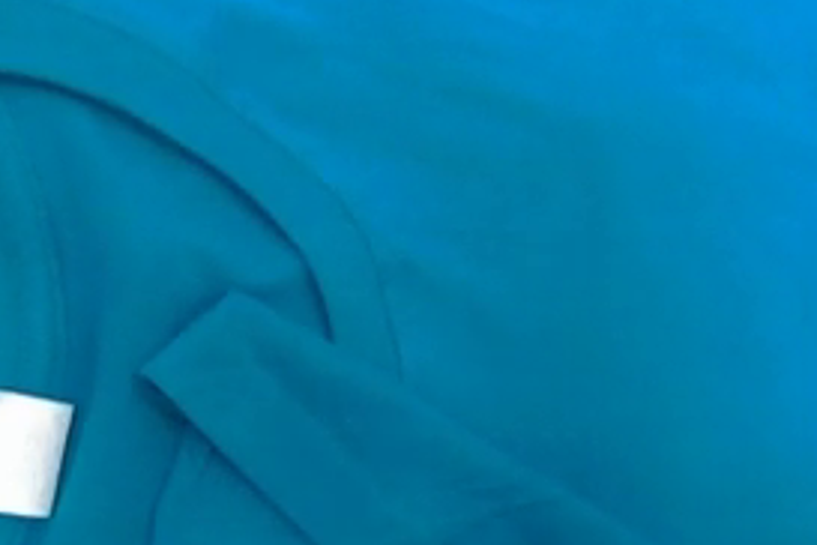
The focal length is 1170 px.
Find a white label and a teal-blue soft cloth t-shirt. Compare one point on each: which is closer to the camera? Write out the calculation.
White label: pixel (16, 444), depth ≈ 25.1 cm
Teal-blue soft cloth t-shirt: pixel (549, 166), depth ≈ 29.9 cm
Compare the depths: 25.1 < 29.9
Closer to the camera: white label
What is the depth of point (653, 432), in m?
0.31
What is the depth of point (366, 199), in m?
0.28
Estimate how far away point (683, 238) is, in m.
0.31
